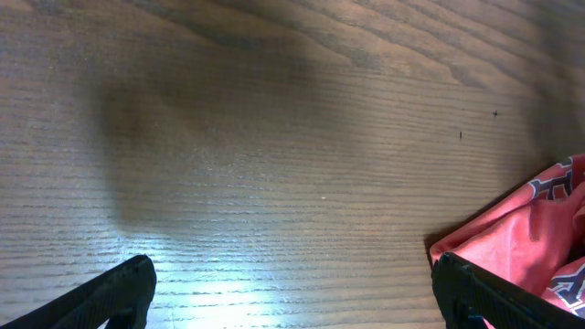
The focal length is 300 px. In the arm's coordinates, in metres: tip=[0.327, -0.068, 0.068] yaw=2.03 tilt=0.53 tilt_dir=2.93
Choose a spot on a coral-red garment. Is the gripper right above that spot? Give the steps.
Coral-red garment: at (518, 240)
Where the gripper would land: (245, 217)
Error right in the picture ≈ 0.198 m
Error up in the picture ≈ -0.026 m
Picture right, in the arm's axes = (cos(yaw), sin(yaw)) = (cos(2.03), sin(2.03)) = (-0.443, 0.896)
Picture up, in the arm's axes = (-sin(yaw), cos(yaw)) = (-0.896, -0.443)
Move = error right * picture right + error up * picture up = 0.198 * (-0.443, 0.896) + (-0.026) * (-0.896, -0.443) = (-0.064, 0.189) m
Target = tip + move = (0.327, -0.068) + (-0.064, 0.189) = (0.263, 0.121) m
Distance to move = sqrt((-0.064)^2 + 0.189^2) = 0.200 m
Lined up (within 0.02 m)? 0.200 >= 0.02, so no
